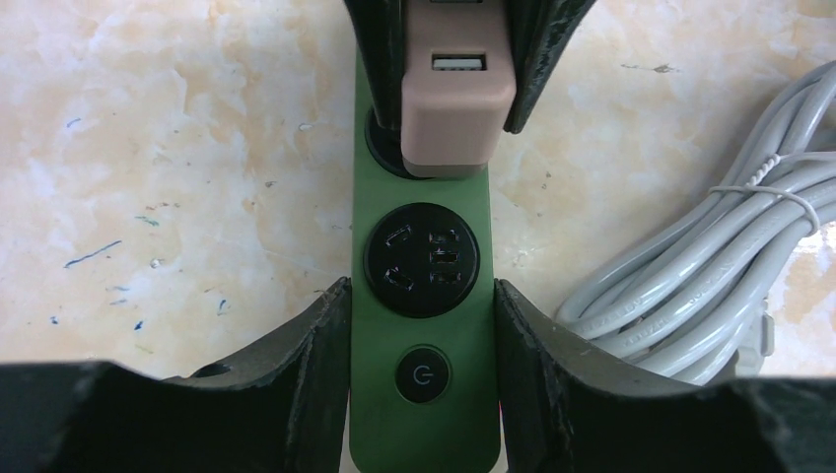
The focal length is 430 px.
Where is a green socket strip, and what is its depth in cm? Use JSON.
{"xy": [434, 434], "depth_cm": 12.2}
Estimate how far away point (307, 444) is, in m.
0.079
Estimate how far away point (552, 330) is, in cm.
9.9
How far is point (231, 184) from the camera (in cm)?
18.3
